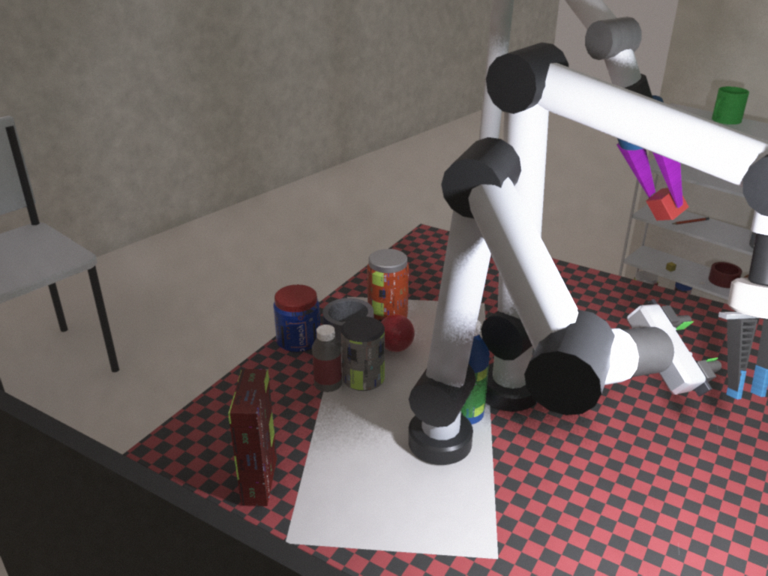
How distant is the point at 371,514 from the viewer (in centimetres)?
102.6

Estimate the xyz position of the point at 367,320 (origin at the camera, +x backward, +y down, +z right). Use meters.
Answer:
(-1.249, 0.056, -0.027)

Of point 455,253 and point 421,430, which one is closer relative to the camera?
point 455,253

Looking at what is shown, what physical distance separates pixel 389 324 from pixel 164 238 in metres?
2.48

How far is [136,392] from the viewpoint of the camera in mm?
2537

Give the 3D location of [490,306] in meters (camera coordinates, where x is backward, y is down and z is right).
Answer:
(-1.493, 0.037, 0.218)

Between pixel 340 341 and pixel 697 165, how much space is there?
699mm

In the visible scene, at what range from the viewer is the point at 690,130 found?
0.91m

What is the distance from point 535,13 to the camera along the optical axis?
535.2 cm

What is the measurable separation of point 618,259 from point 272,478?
103.50 inches

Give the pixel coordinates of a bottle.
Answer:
[327, 360]

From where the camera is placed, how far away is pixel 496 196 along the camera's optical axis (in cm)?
84.6

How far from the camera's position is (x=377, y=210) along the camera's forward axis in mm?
3812

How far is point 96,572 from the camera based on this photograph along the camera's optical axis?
0.83 meters

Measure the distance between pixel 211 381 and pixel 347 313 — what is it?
130.4cm

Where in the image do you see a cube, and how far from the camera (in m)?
(664, 205), 1.177 m

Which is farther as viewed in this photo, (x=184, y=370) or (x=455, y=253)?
(x=184, y=370)

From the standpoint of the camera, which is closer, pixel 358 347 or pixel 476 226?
pixel 476 226

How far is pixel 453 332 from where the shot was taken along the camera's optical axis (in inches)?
39.30
